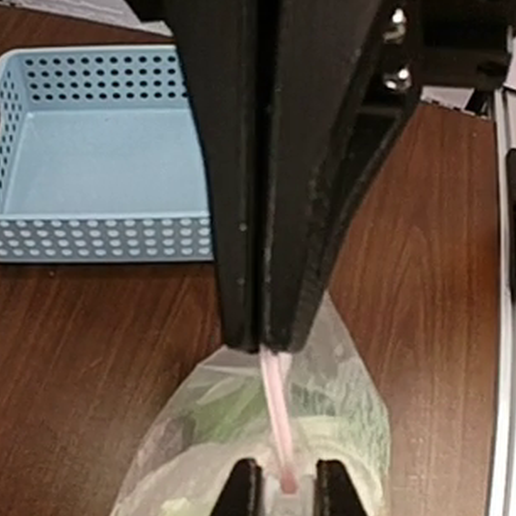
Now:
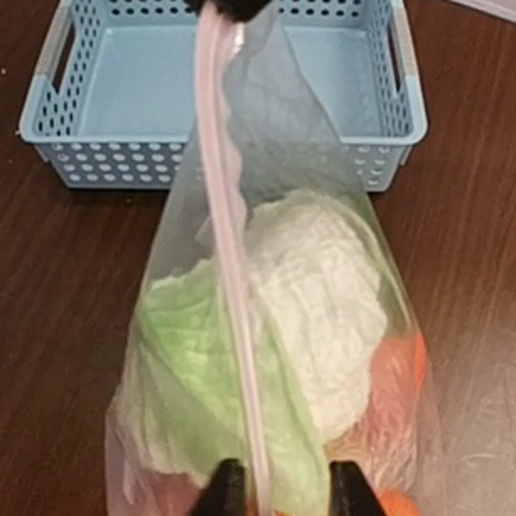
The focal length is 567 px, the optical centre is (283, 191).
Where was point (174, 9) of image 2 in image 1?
[89, 95]
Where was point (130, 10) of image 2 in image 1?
[49, 96]
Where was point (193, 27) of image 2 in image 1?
[107, 111]
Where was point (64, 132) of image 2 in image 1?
out of view
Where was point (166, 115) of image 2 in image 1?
[84, 193]
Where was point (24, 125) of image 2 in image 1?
out of view
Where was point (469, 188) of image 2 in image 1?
[363, 250]
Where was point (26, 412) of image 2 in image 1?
out of view
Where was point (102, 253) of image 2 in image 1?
[29, 322]
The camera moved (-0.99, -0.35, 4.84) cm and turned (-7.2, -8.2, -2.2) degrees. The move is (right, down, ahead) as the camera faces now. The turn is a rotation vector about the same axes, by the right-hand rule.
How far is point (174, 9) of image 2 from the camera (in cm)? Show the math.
In image 1: (89, 95)
Lens distortion: too large to triangulate
Estimated depth ≈ 53.5 cm
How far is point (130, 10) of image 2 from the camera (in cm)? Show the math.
In image 1: (49, 96)
Lens distortion: too large to triangulate
Estimated depth ≈ 53.2 cm
